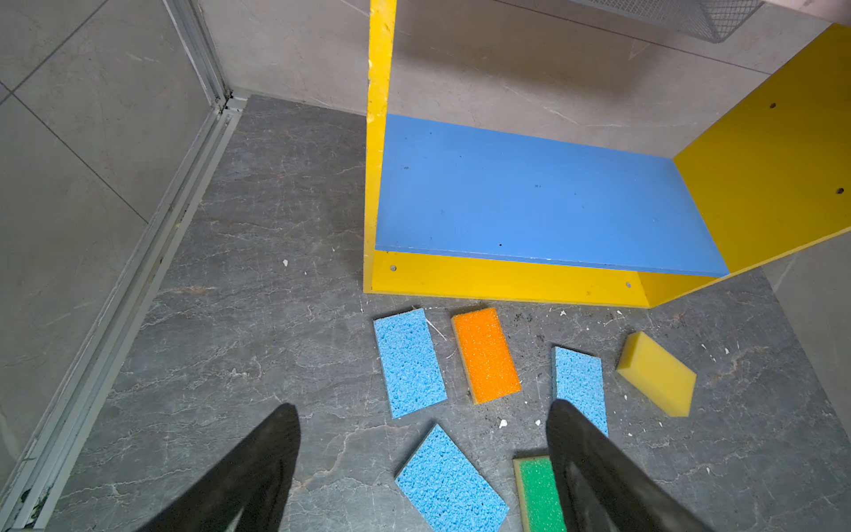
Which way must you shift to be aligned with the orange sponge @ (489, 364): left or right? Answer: Right
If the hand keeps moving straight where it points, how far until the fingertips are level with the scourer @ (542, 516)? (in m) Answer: Approximately 0.120 m
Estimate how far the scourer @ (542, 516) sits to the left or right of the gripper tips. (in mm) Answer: 142 mm to the right
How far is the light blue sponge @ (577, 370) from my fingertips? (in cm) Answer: Approximately 43.6 cm
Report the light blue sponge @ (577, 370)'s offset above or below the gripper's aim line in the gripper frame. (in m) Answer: 0.259 m down
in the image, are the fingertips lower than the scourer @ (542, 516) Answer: No
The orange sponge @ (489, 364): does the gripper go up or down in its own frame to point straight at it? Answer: Down
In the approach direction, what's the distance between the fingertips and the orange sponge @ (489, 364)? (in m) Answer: Approximately 0.245 m
